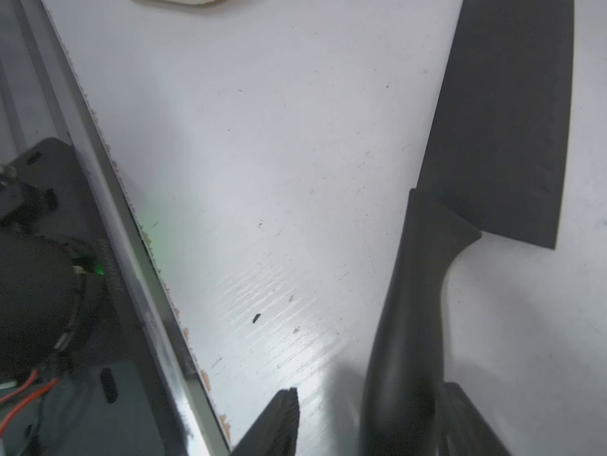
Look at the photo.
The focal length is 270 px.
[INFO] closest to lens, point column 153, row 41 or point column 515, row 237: point column 515, row 237
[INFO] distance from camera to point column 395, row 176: 13.7 cm
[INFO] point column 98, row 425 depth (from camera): 12.8 cm
